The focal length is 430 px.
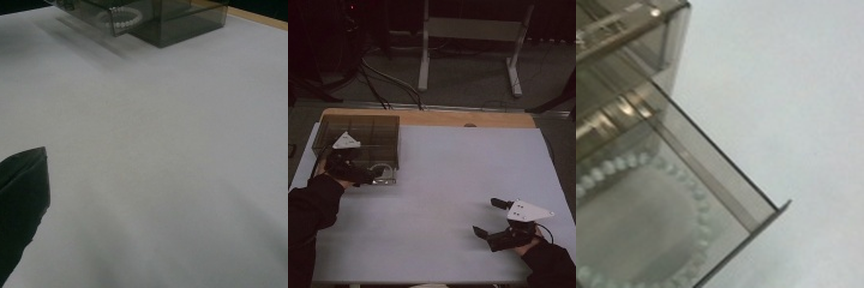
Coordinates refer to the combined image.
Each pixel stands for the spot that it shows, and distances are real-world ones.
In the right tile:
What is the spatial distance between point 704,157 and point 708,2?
13.8cm

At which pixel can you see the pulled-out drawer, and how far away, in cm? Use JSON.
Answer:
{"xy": [667, 230], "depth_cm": 21.5}

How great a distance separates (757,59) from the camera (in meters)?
0.298

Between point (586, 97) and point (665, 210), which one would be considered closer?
point (586, 97)

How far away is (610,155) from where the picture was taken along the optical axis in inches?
7.59

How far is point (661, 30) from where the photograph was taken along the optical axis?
0.152 m

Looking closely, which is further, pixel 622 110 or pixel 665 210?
pixel 665 210

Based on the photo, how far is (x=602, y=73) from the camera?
5.65 inches

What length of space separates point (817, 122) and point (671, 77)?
126 mm

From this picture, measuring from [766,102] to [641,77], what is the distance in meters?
0.127

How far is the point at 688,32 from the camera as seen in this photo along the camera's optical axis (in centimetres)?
29.7

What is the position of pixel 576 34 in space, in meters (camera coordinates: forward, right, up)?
(0.132, -0.046, 0.036)

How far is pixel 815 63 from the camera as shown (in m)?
0.308

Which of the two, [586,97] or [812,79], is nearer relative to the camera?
[586,97]

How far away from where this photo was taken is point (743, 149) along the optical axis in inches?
9.98

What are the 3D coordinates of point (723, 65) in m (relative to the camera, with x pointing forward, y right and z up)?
(0.288, 0.002, 0.052)

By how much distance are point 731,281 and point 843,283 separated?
0.056 metres

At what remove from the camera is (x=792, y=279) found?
0.218 m
